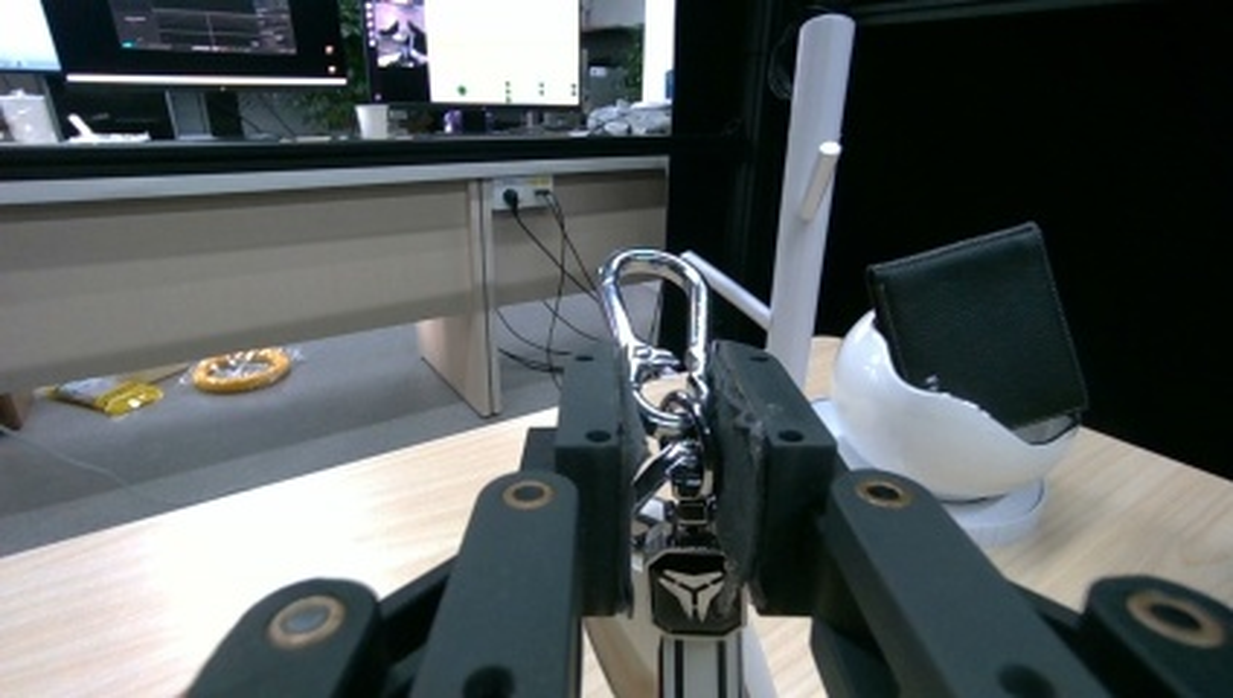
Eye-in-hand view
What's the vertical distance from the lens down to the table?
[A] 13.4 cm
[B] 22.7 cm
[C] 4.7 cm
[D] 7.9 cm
[B] 22.7 cm
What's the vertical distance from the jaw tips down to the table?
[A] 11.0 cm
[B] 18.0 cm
[B] 18.0 cm
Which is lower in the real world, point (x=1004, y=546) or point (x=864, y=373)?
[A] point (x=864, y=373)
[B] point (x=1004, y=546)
[B] point (x=1004, y=546)
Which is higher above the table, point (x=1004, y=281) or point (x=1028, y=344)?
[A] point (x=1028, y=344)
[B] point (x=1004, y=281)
[B] point (x=1004, y=281)
